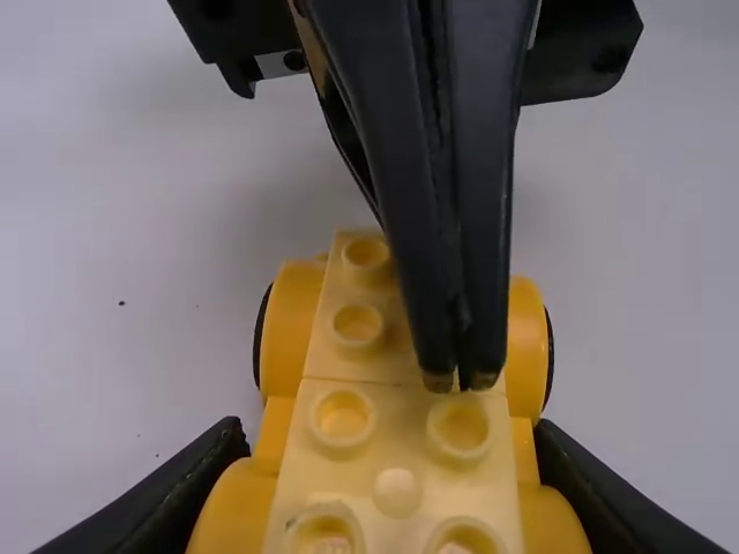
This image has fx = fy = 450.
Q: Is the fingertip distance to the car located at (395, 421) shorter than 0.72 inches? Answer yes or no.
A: No.
